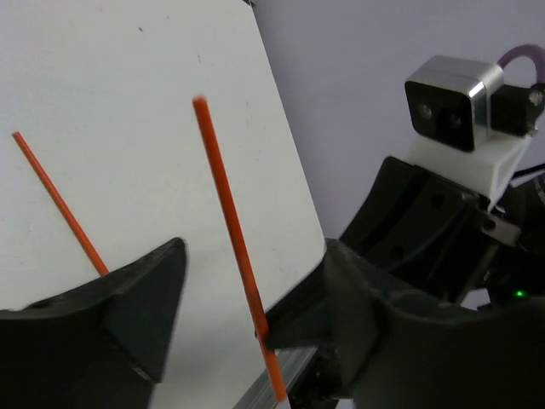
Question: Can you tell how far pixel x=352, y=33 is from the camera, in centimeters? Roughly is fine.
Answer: 73 centimeters

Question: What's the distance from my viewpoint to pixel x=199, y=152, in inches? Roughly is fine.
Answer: 18 inches

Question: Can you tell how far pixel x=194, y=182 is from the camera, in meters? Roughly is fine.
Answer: 0.44 meters

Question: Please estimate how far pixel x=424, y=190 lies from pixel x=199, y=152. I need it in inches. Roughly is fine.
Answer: 13 inches

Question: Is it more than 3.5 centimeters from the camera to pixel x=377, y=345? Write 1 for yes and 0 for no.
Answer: 1

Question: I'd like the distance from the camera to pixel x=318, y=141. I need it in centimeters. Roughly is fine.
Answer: 80 centimeters

